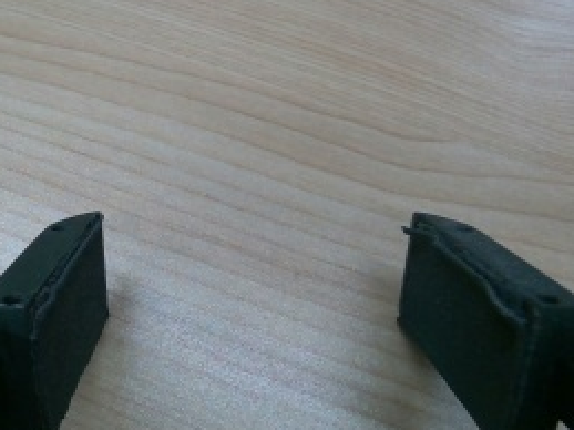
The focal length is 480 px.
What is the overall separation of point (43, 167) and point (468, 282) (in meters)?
0.102

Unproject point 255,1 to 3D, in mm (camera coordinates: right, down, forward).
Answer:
(-11, -71, 159)

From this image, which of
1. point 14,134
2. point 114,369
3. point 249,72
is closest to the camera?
point 114,369

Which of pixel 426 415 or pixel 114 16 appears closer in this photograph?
pixel 426 415

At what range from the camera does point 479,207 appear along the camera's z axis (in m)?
0.130

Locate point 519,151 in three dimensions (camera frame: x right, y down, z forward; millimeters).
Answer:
(62, -17, 141)

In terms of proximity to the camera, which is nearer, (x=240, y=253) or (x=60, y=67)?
(x=240, y=253)

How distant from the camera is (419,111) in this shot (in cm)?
14.3

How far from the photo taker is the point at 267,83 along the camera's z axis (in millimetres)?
142

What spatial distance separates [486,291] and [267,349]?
4.8 centimetres

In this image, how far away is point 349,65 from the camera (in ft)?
0.490

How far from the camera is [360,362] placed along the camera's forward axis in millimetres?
106

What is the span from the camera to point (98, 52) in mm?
140

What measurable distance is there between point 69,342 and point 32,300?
0.047ft

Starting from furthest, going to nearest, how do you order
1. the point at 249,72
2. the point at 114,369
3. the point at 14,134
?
the point at 249,72
the point at 14,134
the point at 114,369

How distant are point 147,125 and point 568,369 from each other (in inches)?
4.17

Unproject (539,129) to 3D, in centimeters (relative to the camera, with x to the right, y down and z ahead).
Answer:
(6.9, -2.4, 14.6)

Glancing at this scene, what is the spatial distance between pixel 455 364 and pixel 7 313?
68 mm

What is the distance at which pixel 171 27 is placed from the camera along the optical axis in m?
0.148

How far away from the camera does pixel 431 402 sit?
0.104 m

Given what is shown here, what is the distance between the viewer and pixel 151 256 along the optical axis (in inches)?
4.34

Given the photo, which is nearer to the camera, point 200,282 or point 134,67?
point 200,282

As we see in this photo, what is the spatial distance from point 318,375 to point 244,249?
33mm
